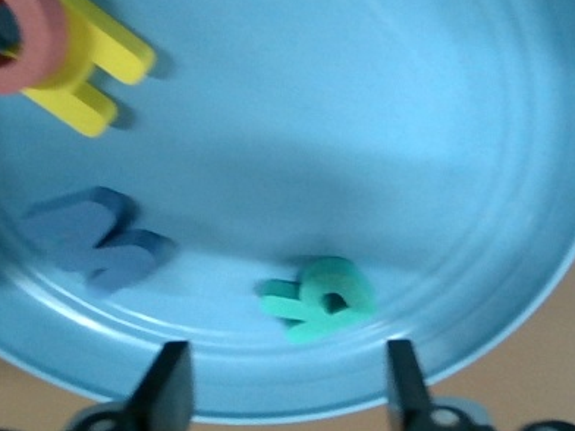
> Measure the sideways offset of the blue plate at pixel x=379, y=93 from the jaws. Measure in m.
right: 0.025
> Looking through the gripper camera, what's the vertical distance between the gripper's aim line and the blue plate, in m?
up: 0.078
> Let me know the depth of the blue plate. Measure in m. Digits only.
0.156
